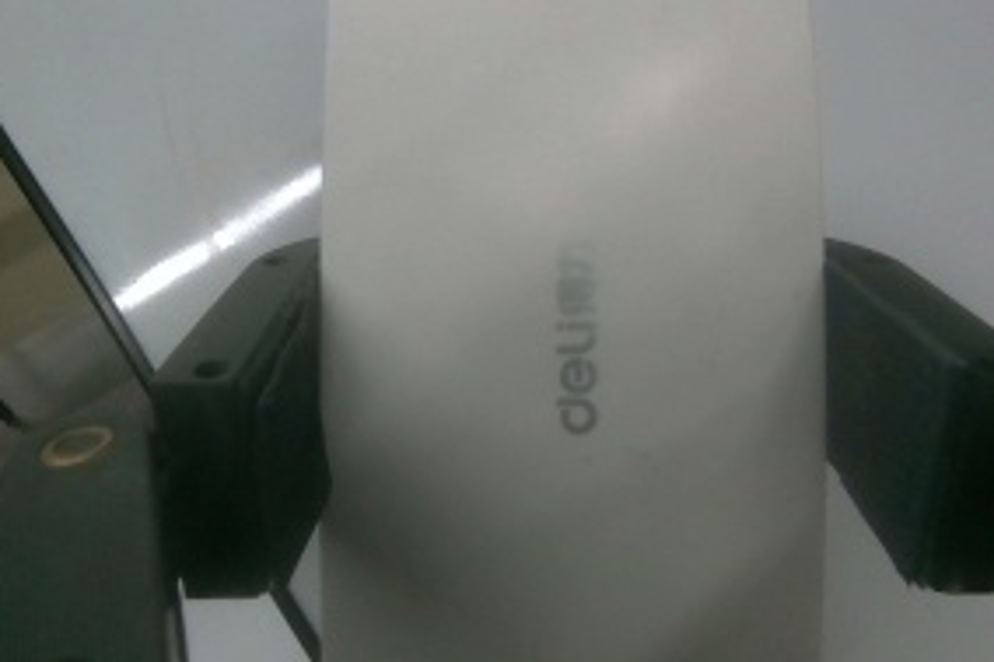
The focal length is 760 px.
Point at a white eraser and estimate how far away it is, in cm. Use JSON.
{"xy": [572, 222], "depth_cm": 8.9}
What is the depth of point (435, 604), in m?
0.089
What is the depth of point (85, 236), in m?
0.144
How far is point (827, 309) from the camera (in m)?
0.091
